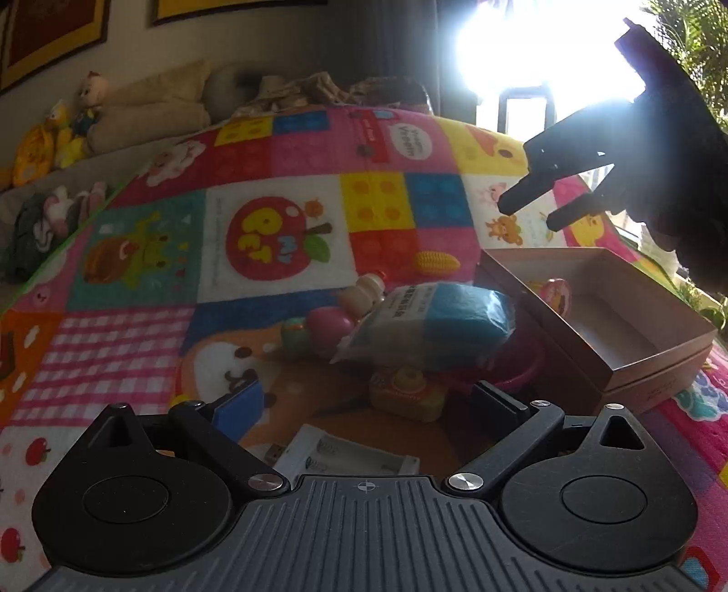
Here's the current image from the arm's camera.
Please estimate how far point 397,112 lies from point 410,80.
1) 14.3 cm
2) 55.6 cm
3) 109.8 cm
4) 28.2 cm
4

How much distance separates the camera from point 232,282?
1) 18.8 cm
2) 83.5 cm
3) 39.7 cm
3

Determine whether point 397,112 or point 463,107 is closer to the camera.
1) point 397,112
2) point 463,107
1

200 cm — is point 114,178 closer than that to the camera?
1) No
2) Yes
2

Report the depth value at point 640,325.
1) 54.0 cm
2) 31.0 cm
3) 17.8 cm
2

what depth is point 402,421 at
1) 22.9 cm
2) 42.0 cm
1

